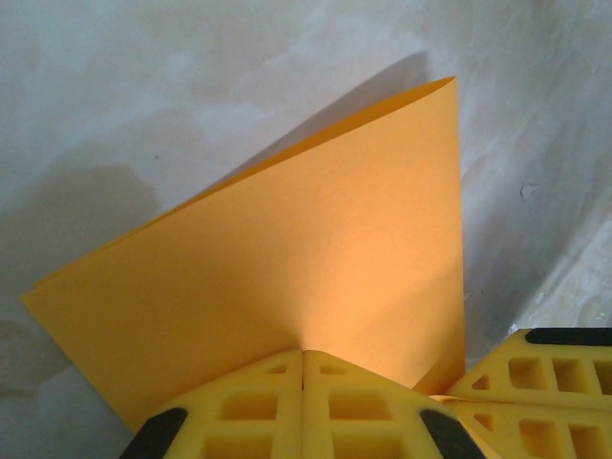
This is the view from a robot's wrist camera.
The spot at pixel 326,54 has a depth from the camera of 3.0 in.
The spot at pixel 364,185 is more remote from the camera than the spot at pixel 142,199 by 1.0 in.
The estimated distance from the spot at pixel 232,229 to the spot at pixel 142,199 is 0.7 in.
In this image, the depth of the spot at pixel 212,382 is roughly 3.0 in.
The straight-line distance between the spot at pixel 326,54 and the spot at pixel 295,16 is 0.4 in.
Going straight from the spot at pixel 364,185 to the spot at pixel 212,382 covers 2.1 in.
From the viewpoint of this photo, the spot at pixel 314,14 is 2.8 in away.
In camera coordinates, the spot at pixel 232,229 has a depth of 2.8 in.
